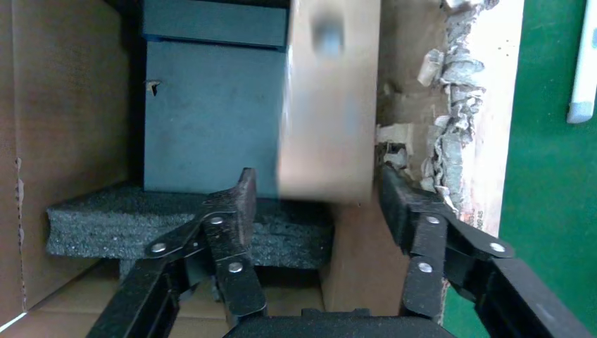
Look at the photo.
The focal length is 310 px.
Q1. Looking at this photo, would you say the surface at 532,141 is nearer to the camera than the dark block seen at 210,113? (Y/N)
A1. N

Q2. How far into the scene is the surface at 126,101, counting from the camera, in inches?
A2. 16.2

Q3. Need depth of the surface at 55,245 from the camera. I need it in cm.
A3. 28.2

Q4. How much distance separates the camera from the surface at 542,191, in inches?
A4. 40.9

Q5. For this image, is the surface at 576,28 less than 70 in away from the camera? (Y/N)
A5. Y

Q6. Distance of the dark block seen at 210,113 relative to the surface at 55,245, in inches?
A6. 8.1

